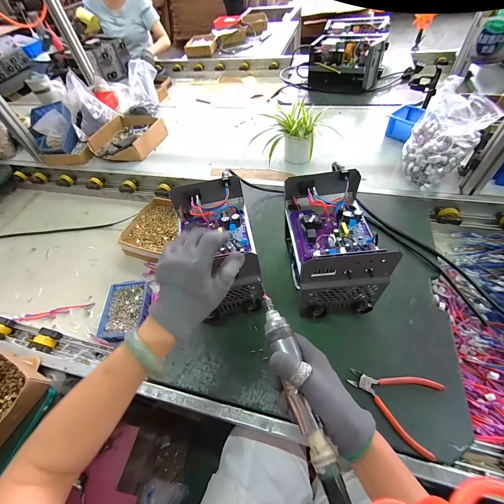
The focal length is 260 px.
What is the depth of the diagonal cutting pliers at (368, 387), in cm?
43.2
